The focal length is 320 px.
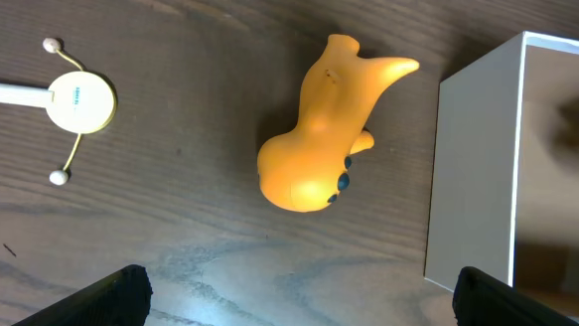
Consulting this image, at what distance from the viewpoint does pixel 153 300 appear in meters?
0.26

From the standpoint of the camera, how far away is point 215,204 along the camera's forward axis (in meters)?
0.28

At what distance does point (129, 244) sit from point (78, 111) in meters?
0.12

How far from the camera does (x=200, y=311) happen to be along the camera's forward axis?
0.27m

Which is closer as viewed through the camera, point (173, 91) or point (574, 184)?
point (173, 91)

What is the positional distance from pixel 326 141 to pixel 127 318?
0.542 ft

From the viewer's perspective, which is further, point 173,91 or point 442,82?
point 442,82

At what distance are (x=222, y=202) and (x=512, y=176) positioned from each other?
21.5 centimetres

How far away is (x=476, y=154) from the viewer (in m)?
0.24

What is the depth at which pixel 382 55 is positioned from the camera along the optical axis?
30.6 cm

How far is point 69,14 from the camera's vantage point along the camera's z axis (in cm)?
27.9

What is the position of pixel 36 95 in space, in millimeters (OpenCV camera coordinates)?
(-200, -53, 259)

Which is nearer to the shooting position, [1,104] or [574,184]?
[1,104]

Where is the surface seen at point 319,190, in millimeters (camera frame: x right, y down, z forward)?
(21, 19, 224)

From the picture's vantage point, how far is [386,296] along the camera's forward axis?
28.2 centimetres

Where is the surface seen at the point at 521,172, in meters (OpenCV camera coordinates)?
(0.226, 0.009, 0.306)

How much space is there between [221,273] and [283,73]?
183 mm

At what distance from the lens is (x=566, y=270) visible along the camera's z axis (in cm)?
30.0

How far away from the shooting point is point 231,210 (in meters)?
0.28

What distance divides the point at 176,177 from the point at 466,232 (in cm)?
23.8

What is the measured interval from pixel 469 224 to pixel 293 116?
168 mm
